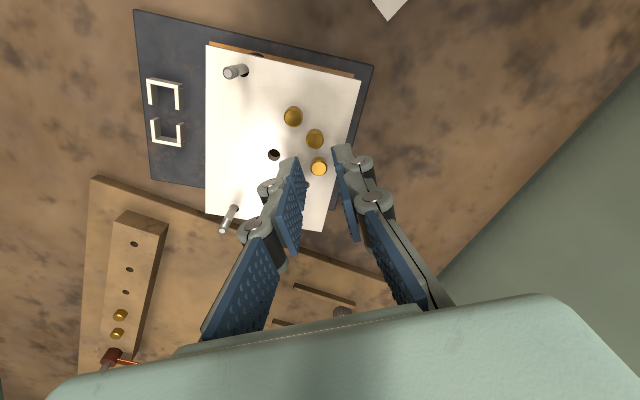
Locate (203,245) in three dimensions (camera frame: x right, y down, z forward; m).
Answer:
(-0.122, 0.048, 0.286)

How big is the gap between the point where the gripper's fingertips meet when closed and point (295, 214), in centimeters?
3.6

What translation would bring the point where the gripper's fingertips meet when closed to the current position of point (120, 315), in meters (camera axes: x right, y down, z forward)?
(-0.218, 0.139, 0.129)

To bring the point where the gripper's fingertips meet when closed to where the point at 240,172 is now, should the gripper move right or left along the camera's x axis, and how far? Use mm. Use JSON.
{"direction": "left", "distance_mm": 57}

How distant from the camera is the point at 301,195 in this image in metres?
0.168

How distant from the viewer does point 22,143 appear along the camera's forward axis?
24.2cm

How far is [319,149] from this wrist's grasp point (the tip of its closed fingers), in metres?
0.030

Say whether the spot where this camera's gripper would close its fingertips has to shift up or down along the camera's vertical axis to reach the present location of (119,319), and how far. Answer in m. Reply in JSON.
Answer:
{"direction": "down", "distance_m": 0.144}

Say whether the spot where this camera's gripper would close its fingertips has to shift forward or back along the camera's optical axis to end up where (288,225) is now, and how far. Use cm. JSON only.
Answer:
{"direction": "back", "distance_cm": 4.5}

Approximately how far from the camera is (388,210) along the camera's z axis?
0.108 metres

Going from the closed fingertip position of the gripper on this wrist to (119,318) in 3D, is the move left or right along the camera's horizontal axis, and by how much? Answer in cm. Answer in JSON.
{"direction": "left", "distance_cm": 22.0}

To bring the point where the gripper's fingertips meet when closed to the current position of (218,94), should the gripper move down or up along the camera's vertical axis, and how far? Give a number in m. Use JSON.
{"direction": "up", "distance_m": 0.054}

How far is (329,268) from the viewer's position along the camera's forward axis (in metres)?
0.304

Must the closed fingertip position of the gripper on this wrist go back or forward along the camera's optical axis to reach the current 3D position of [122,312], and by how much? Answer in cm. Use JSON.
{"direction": "forward", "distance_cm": 13.2}

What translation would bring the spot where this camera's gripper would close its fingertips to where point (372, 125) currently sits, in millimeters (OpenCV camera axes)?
(46, -53, 67)

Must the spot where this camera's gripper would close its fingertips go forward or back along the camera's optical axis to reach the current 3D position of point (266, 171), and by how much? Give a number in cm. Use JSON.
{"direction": "forward", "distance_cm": 2.8}

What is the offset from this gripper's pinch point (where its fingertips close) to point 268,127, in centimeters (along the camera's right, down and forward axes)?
(-3.4, -3.6, 1.2)
